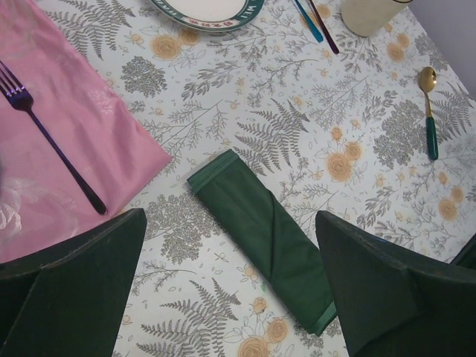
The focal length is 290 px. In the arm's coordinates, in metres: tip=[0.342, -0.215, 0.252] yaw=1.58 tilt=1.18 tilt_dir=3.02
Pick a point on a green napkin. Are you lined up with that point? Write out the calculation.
Green napkin: at (247, 210)
Spot straight below the gripper: (177, 245)
Gap right in the picture: about 0.084 m
Gap up in the picture: about 0.045 m
Picture right, in the arm's axes = (cos(yaw), sin(yaw)) = (cos(1.58), sin(1.58)) = (-0.009, 1.000)
Picture up, in the arm's axes = (-sin(yaw), cos(yaw)) = (-1.000, -0.009)
Move = gap right * picture right + gap up * picture up = 0.084 * (-0.009, 1.000) + 0.045 * (-1.000, -0.009) = (-0.046, 0.084) m
Target = tip + move = (0.342, -0.215) + (-0.046, 0.084) = (0.296, -0.131) m
Distance to move = sqrt((-0.046)^2 + 0.084^2) = 0.096 m
Lined up (within 0.02 m)? 0.096 >= 0.02, so no
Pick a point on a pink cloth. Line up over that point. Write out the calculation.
Pink cloth: at (45, 208)
Spot straight below the gripper: (177, 245)
Gap right in the picture: about -0.149 m
Gap up in the picture: about 0.035 m
Picture right, in the arm's axes = (cos(yaw), sin(yaw)) = (cos(1.58), sin(1.58)) = (-0.009, 1.000)
Picture up, in the arm's axes = (-sin(yaw), cos(yaw)) = (-1.000, -0.009)
Move = gap right * picture right + gap up * picture up = -0.149 * (-0.009, 1.000) + 0.035 * (-1.000, -0.009) = (-0.034, -0.149) m
Target = tip + move = (0.342, -0.215) + (-0.034, -0.149) = (0.308, -0.364) m
Distance to move = sqrt((-0.034)^2 + (-0.149)^2) = 0.153 m
Lined up already (within 0.02 m)? 0.153 >= 0.02, so no
